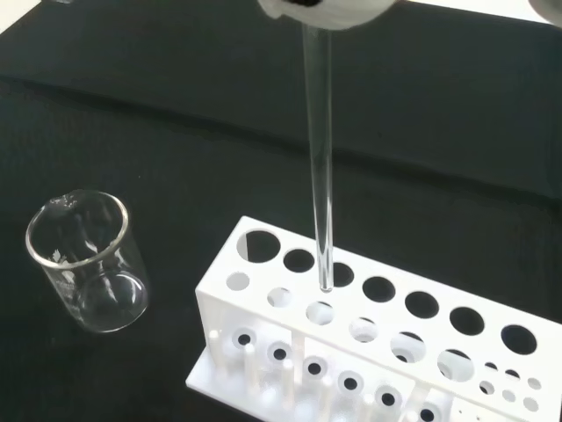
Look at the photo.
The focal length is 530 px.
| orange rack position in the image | not in view |
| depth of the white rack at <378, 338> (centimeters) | 33.3 |
